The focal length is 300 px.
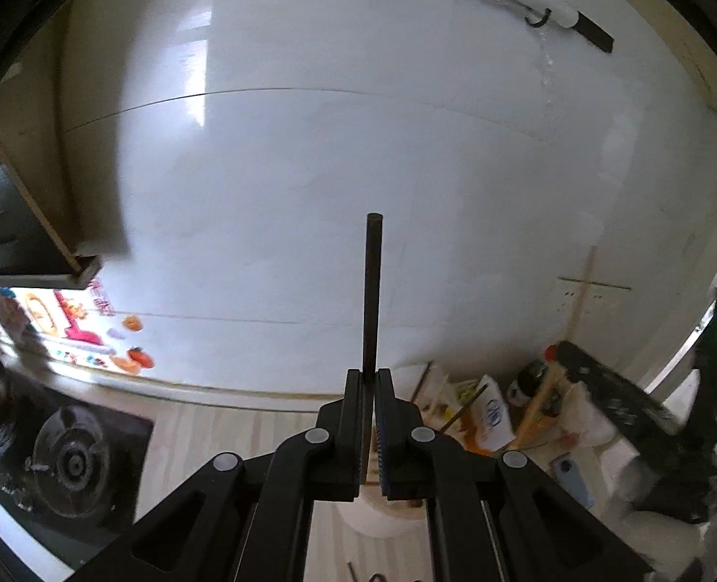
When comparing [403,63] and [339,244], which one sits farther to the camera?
[339,244]

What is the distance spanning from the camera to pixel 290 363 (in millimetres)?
457

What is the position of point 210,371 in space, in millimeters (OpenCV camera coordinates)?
(-264, 141, 463)

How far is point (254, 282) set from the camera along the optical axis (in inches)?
13.97

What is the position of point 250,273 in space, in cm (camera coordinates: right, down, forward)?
(-13.4, -2.2, 34.7)

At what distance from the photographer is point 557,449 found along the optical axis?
1.571ft

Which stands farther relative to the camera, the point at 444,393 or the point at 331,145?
the point at 444,393

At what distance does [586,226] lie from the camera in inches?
12.98

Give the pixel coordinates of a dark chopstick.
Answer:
(373, 291)

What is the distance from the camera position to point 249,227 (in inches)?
12.12

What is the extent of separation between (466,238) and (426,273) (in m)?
0.069

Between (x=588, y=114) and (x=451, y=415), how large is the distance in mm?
469

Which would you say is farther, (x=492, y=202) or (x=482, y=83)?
(x=492, y=202)

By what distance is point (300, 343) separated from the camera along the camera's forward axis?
1.413ft

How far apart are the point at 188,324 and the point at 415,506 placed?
38.9 centimetres

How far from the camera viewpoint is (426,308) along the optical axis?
404 mm

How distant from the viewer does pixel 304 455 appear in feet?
0.213

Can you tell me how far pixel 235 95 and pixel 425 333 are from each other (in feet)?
1.300
